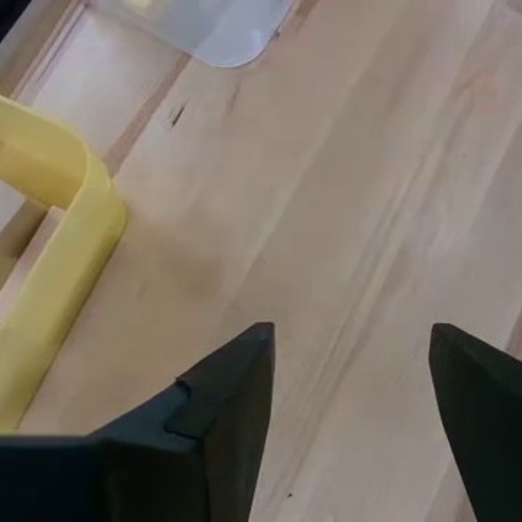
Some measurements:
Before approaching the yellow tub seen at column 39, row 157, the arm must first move 0.154 m to the left and 0.026 m up.
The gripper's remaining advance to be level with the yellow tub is 0.147 m.
